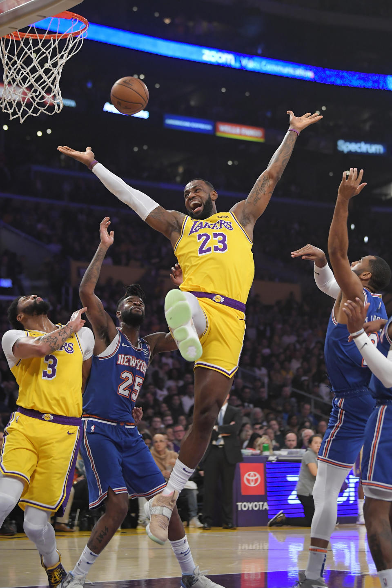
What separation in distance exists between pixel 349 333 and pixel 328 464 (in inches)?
40.5

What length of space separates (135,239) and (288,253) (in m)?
6.64

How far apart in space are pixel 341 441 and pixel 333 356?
64 centimetres

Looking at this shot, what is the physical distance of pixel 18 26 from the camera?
5.25m

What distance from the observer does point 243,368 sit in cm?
1964

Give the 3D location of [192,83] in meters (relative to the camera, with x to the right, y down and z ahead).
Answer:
(-0.13, -9.08, 27.95)

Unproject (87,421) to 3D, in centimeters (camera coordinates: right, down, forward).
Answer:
(-91, 107, 544)

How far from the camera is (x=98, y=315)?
555cm

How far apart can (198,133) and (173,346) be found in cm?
2275

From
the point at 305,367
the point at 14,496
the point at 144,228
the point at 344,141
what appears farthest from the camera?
the point at 344,141

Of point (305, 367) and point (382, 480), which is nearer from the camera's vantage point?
point (382, 480)

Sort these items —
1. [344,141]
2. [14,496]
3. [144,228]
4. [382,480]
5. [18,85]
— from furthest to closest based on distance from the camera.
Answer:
[344,141] > [144,228] > [18,85] > [14,496] > [382,480]

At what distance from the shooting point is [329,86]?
26.7 m

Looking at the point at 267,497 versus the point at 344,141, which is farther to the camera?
the point at 344,141

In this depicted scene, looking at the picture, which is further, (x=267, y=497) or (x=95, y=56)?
(x=95, y=56)

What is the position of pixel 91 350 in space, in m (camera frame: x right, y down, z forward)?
(-0.89, 0.49, 5.55)

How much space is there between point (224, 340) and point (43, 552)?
7.26ft

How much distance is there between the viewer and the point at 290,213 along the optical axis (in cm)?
2930

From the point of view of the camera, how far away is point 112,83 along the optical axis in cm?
2572

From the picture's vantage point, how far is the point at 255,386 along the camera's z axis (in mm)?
18016

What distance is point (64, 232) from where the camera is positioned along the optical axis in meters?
22.1

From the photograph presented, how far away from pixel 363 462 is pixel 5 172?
2083 cm

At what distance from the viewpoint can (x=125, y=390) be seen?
5.51 metres
